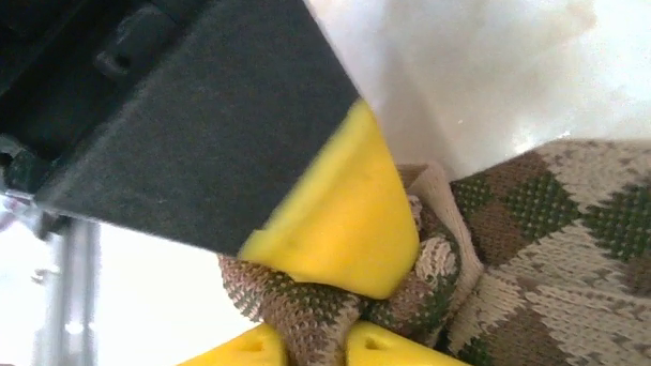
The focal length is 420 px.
<question>How far is the argyle fabric at x=528, y=285 from where the fingertips are? (Unit: cm) A rough figure will do. Spell it out.</question>
<answer>five centimetres</answer>
